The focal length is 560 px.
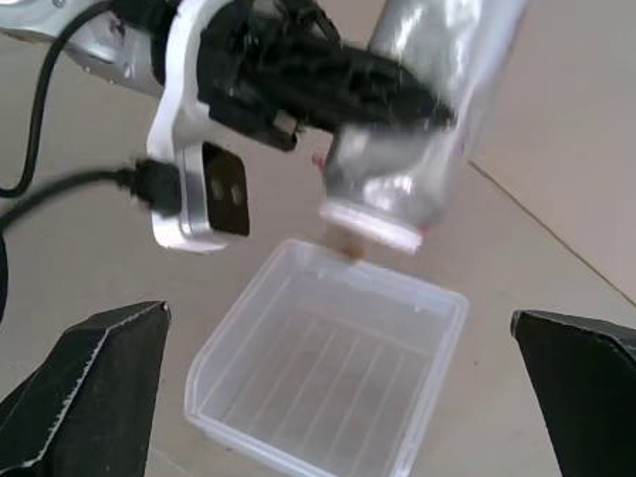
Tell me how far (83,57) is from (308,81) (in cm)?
11.2

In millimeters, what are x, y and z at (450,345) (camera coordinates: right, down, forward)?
(68, 55, 288)

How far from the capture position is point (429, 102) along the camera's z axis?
207mm

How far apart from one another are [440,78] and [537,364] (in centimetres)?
14.8

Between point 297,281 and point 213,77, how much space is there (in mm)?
147

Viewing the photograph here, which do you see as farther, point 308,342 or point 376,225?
point 308,342

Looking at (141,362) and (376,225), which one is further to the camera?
(376,225)

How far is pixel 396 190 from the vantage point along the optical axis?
22.0 cm

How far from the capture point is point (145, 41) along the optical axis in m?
0.233

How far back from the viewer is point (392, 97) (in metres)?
0.205

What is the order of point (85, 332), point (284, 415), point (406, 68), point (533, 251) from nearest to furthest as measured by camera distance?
1. point (85, 332)
2. point (406, 68)
3. point (284, 415)
4. point (533, 251)

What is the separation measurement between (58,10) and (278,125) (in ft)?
0.351

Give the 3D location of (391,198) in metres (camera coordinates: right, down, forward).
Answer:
(0.028, -0.016, 0.221)

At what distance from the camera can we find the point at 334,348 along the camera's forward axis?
0.999 feet

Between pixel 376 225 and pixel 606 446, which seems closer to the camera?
pixel 606 446

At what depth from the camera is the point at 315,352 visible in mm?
302

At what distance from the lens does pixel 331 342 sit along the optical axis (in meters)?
0.307

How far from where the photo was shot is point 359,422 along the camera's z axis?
273 mm

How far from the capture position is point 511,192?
16.07 inches

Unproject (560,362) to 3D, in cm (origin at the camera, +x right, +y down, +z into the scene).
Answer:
(3.8, 2.0, 8.8)

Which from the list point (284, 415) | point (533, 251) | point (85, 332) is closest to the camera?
point (85, 332)

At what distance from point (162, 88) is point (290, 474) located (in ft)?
0.604
